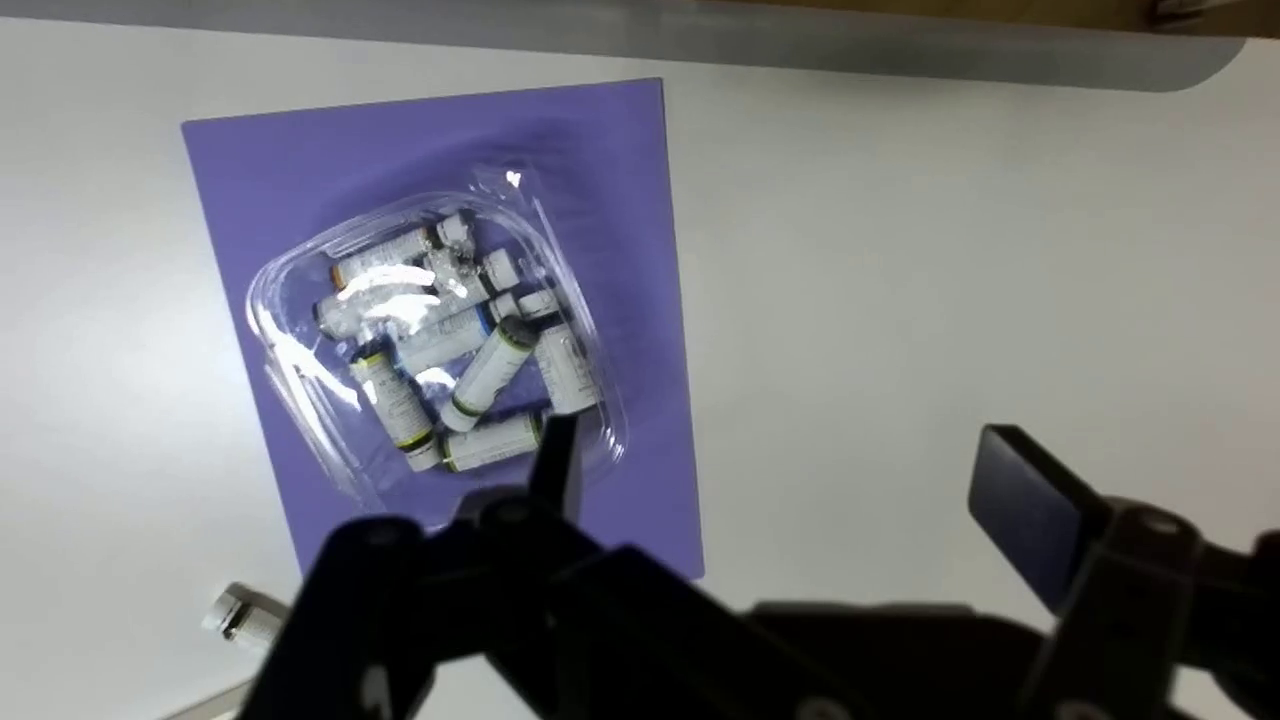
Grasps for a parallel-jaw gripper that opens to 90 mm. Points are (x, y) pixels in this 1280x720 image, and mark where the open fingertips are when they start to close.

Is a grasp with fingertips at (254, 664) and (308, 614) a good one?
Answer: No

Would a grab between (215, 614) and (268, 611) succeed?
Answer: No

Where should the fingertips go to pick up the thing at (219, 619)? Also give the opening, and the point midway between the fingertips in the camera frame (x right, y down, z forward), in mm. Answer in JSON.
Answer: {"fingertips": [[194, 610], [289, 614]], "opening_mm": 56, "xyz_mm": [-255, 158, 466]}

